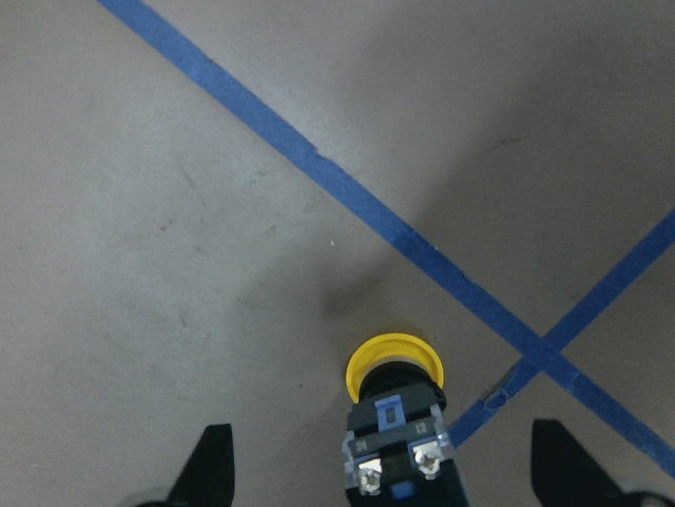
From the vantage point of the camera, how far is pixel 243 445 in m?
0.214

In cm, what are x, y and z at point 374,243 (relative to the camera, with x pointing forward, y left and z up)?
(18.5, -1.2, 0.3)

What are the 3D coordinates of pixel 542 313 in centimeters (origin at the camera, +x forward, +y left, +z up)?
(19.2, -7.9, -2.4)

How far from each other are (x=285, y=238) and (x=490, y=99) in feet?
0.291

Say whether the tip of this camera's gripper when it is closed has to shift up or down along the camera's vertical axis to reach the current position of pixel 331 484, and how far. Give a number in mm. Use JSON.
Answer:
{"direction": "down", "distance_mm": 45}

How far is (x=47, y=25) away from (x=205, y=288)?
0.106 meters

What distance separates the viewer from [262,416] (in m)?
0.209

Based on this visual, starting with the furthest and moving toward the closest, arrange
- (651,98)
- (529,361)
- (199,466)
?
(529,361) → (651,98) → (199,466)

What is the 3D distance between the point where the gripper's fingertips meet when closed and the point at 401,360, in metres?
0.040

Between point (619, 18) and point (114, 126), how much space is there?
177mm

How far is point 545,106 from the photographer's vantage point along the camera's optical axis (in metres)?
0.169

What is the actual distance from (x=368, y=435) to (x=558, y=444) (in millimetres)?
51

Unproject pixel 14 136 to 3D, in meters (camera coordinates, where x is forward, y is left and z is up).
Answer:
(0.176, 0.119, 0.042)

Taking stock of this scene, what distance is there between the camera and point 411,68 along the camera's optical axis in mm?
167

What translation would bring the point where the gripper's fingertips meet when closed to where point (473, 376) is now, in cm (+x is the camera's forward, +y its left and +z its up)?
(4.1, -4.2, 0.7)

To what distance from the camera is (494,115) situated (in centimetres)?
17.1

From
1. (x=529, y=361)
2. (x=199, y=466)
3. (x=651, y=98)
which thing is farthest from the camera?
(x=529, y=361)

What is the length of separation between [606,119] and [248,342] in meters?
0.158

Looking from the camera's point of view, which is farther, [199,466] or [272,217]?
[272,217]

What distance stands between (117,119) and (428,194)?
0.379 feet

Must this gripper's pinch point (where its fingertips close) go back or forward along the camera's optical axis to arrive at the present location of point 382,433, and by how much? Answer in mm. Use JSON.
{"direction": "back", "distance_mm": 20}

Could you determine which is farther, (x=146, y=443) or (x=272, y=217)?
(x=146, y=443)

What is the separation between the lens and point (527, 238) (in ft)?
0.602

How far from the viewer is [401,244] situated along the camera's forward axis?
0.185 m

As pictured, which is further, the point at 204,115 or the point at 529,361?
the point at 529,361

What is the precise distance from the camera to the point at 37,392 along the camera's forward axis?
208 mm

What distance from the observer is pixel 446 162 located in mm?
176
